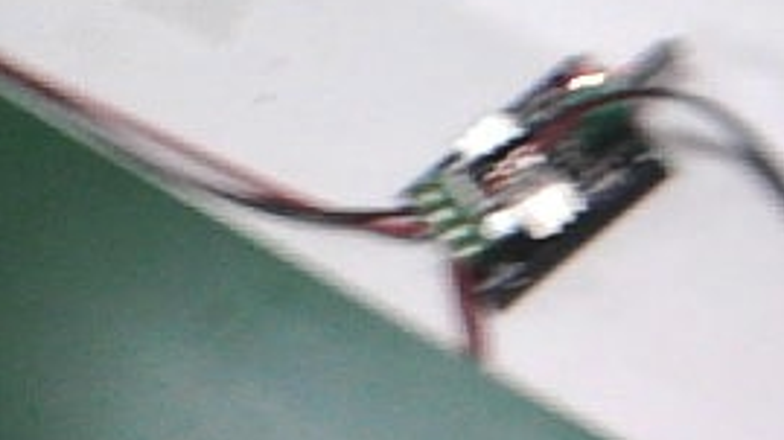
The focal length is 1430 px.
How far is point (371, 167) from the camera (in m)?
0.314
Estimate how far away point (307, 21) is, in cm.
32.3
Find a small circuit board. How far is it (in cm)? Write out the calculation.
Location: (528, 182)
Edges: (514, 100), (610, 220)
Apparent size = √((610 - 514)² + (220 - 100)²) = 154 px
Real size ≈ 3.3 cm
Distance = focal length · real size / apparent size = 1430 · 3.3 / 154 = 30.6 cm
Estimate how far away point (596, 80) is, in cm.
30.9
